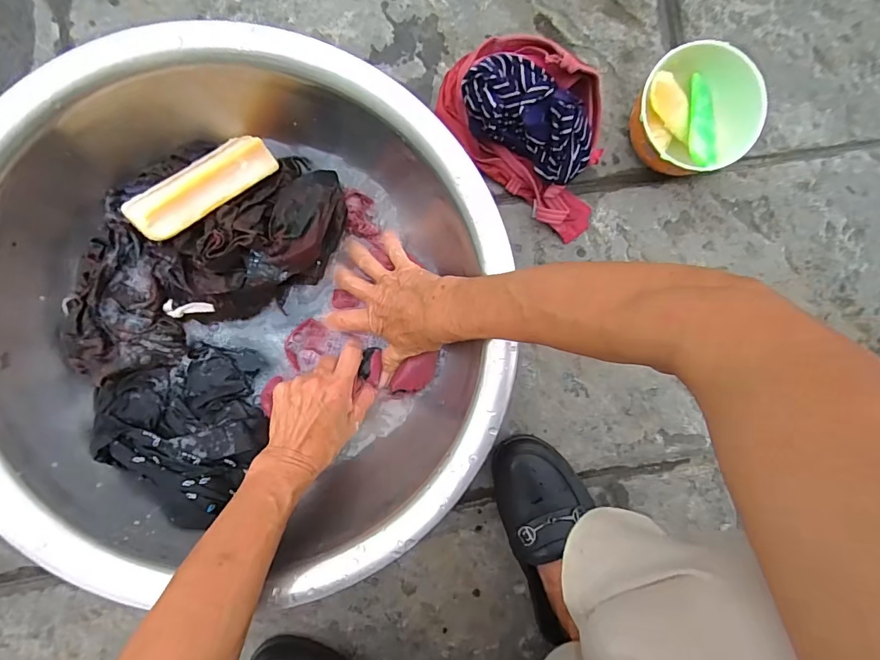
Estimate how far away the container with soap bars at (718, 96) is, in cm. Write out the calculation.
Opposite edges: (631, 111), (767, 111)
True span ~ 13.3 cm
Span in the image = 767 - 631 = 136 px
Focal length ~ 470 px
Distance from the camera = focal length * true span / span in the image = 470 * 13.3 / 136 = 46.0 cm
